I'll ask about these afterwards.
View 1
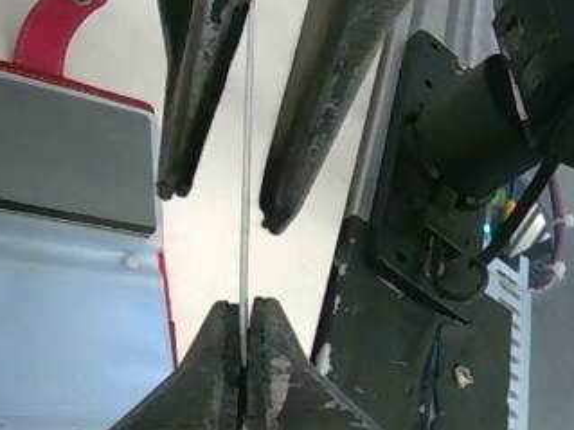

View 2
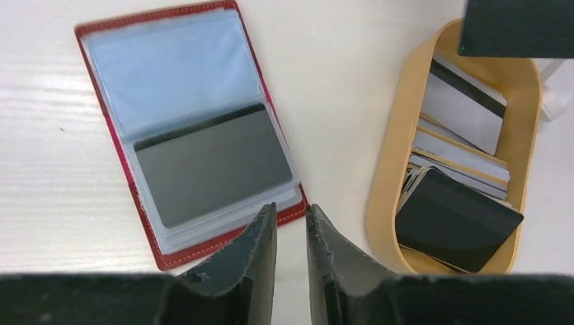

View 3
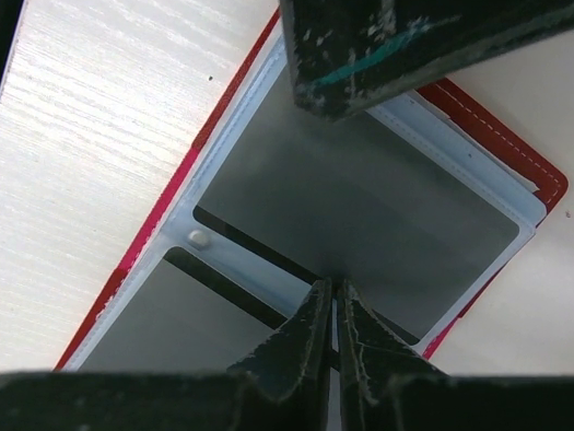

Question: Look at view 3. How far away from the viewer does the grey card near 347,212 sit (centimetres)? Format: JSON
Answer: {"result_cm": 14.0}

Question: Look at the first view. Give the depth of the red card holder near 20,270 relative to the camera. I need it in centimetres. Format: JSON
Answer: {"result_cm": 26.0}

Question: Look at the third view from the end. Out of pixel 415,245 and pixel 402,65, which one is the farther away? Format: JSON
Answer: {"result": "pixel 402,65"}

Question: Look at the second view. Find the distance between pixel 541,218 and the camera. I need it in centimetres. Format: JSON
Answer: {"result_cm": 30.3}

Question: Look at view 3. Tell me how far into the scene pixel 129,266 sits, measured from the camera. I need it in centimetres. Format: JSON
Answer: {"result_cm": 15.0}

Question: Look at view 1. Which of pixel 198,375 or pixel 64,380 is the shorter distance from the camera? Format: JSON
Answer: {"result": "pixel 198,375"}

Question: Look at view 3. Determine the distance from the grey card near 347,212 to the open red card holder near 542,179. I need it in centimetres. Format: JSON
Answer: {"result_cm": 6.5}

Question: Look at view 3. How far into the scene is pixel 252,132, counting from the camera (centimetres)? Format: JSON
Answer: {"result_cm": 13.2}

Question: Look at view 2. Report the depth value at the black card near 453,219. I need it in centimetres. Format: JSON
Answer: {"result_cm": 23.0}

